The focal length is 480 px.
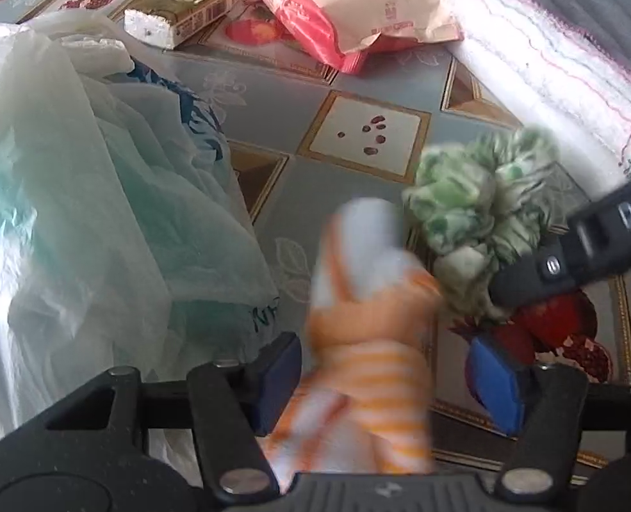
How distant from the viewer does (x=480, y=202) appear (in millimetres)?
190

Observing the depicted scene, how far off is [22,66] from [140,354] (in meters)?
0.105

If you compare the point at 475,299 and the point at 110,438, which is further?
the point at 475,299

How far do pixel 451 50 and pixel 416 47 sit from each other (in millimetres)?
28

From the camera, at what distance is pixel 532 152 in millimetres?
203

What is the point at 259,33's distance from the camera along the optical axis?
0.349 m

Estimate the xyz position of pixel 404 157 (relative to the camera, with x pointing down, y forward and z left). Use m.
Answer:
(-0.057, 0.269, -0.051)

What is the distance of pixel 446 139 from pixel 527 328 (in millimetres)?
131

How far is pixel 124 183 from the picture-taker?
0.487 ft

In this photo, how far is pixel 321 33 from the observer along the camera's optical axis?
29.8 cm

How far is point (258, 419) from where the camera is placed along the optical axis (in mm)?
96

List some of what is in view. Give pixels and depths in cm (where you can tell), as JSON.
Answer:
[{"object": "orange-striped towel", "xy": [370, 306]}, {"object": "bulging white plastic bag", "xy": [31, 204], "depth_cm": 11.4}, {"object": "quilt", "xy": [543, 50], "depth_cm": 26.2}, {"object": "small gold box", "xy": [184, 9], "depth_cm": 32.0}, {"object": "tabletop", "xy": [357, 95], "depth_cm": 30.3}]

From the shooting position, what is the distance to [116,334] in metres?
0.125

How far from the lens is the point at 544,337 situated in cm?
20.0

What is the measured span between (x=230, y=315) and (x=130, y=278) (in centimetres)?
6.0

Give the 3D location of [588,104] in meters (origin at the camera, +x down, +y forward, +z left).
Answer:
(-0.088, 0.237, -0.157)

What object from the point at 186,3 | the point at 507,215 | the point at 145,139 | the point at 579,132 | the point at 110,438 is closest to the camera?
the point at 110,438

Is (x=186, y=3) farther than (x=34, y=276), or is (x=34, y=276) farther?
(x=186, y=3)
